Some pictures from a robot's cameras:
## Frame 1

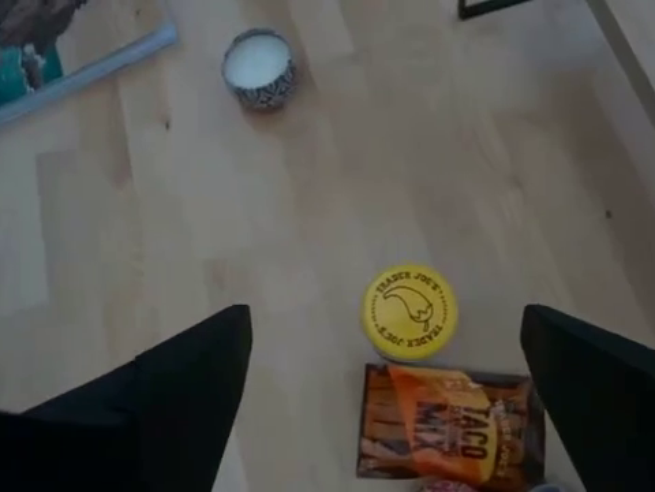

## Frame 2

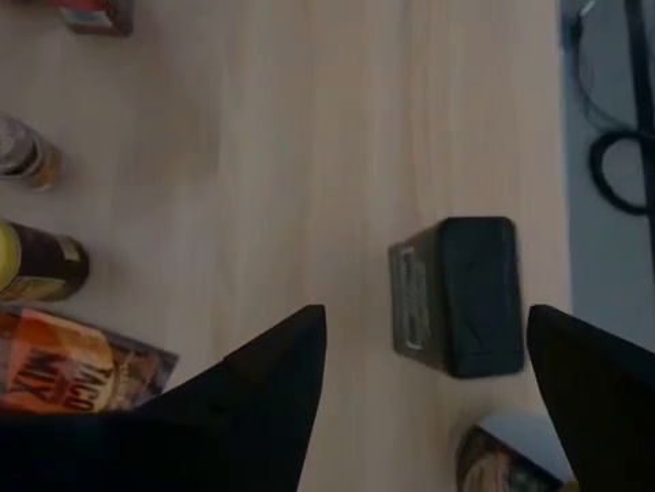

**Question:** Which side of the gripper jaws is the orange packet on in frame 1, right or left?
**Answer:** right

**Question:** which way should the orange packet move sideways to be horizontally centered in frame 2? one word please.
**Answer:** right

